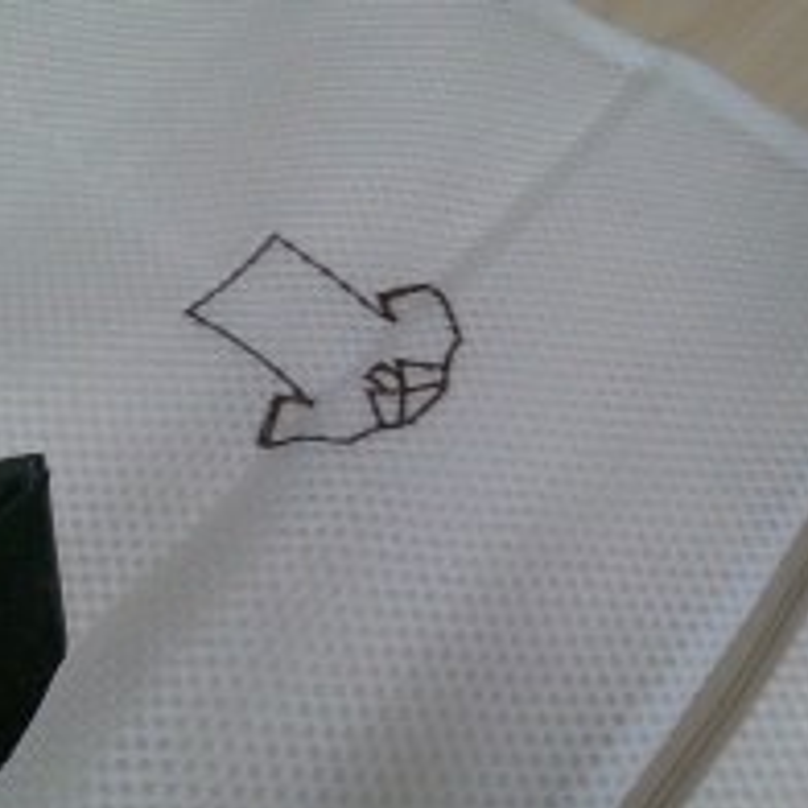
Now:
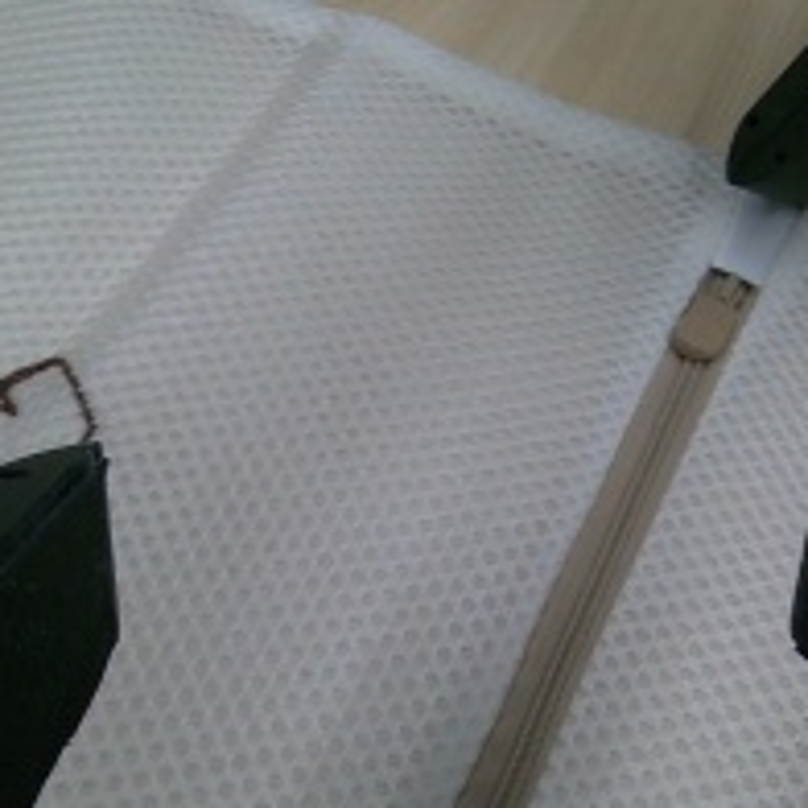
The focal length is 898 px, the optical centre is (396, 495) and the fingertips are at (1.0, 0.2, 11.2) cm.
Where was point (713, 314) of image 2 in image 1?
out of view
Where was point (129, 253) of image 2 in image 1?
[483, 214]
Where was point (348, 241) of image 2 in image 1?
[659, 233]
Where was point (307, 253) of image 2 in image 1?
[627, 237]
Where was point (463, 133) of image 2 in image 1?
[757, 164]
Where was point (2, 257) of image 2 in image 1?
[387, 200]
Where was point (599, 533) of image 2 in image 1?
out of view
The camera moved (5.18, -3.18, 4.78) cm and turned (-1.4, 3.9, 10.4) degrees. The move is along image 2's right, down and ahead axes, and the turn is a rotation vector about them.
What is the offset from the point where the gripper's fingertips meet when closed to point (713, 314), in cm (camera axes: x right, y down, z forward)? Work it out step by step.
Same point in image 1: out of view, so can't triangulate
Depth ≈ 19.9 cm
Right of the camera = (x - centre x) × depth / focal length = (713 - 396) × 19.9 / 898 = 7.0 cm
Down from the camera = (y - centre y) × depth / focal length = (314 - 495) × 19.9 / 898 = -4.0 cm
Offset = (right, down, depth) - fingertips = (7.0, -4.0, 19.9) - (1.0, 0.2, 11.2) = (6.0, -4.2, 8.7) cm
Between the fingers? no
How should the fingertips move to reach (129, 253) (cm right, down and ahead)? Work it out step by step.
Same point in image 1: (483, 214)
Lens distortion: small
Corrected for the turn = (483, 214) rotated by (1.4, -3.9, -10.4) degrees = (368, 185)
Parallax in x = 368 - 129 = 239 px
Pixels from centre = 368 - 396 = -28 px
Depth = (focal length × move right - pixels from centre × move ahead) / parallax = (898 × 5.18 - (-28) × 4.78) / 239 = (4651.64 - (-133.84)) / 239 = 4785.48 / 239 = 20.0 cm
Right of the camera = (x - centre x) × depth / focal length = (129 - 396) × 20.0 / 898 = -5.9 cm
Down from the camera = (y - centre y) × depth / focal length = (253 - 495) × 20.0 / 898 = -5.4 cm
Offset = (right, down, depth) - fingertips = (-5.9, -5.4, 20.0) - (1.0, 0.2, 11.2) = (-6.9, -5.6, 8.8) cm
Between the fingers? no
